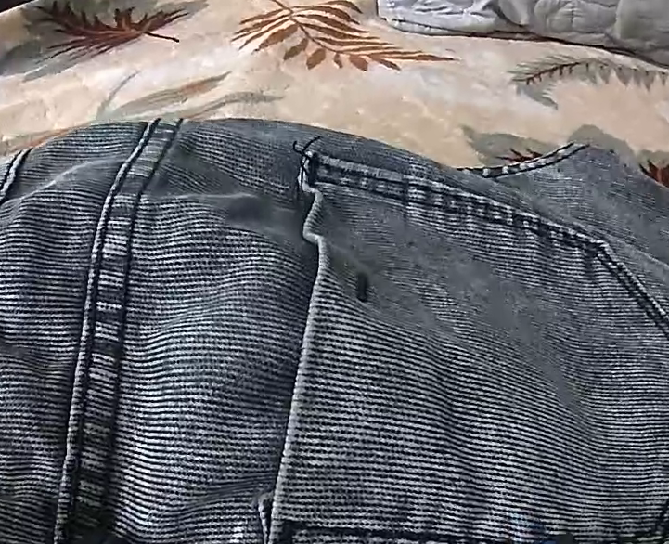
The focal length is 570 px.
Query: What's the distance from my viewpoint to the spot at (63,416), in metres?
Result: 0.098 metres
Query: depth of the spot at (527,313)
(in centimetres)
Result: 14.9 centimetres
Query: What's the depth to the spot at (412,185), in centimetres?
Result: 16.6 centimetres
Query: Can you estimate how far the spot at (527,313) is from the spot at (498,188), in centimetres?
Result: 4.6 centimetres
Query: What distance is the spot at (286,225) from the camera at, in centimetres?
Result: 13.5 centimetres
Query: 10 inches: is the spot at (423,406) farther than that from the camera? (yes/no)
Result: no
